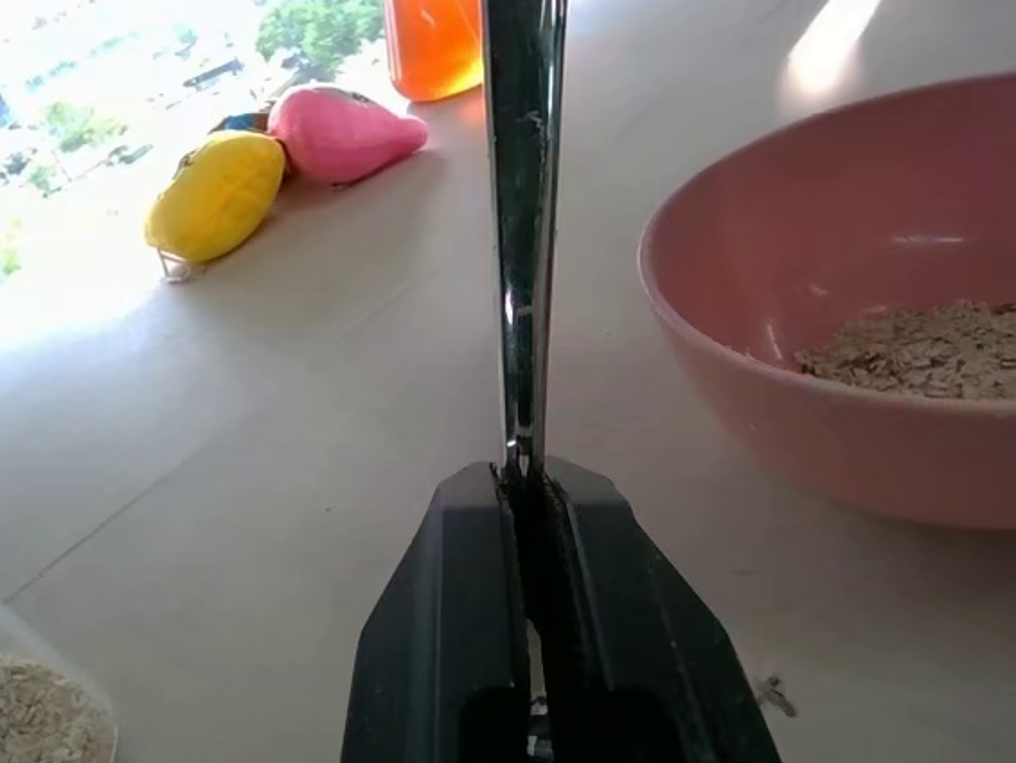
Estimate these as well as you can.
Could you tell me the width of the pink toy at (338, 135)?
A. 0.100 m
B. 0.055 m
B
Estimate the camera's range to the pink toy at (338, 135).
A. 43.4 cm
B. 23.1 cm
A
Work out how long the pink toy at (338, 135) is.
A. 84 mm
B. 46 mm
A
